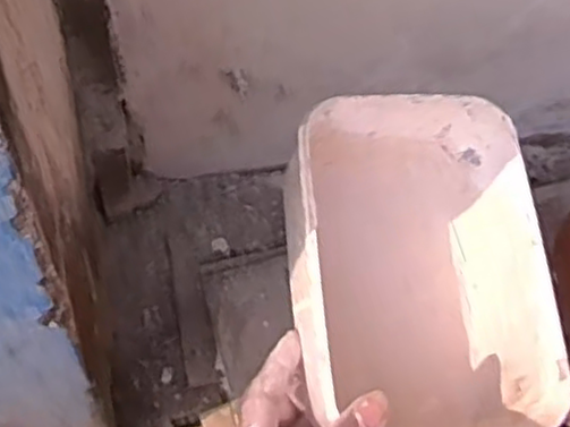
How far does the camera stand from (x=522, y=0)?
639 millimetres

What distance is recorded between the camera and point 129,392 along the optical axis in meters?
0.794

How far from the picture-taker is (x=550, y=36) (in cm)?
71.2

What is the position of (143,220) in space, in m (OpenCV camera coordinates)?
(-0.149, 0.004, 0.820)

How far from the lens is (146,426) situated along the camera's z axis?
2.593ft

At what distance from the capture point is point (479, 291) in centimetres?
51.8

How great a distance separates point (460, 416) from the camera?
493 millimetres

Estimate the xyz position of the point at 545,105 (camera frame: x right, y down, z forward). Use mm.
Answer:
(278, -118, 836)

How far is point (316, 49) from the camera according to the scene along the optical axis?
2.186 feet

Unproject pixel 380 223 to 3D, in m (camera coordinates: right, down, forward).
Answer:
(0.063, 0.005, 0.530)

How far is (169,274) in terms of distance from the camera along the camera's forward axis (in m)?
0.817

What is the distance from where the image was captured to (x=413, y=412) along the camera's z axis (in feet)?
1.626
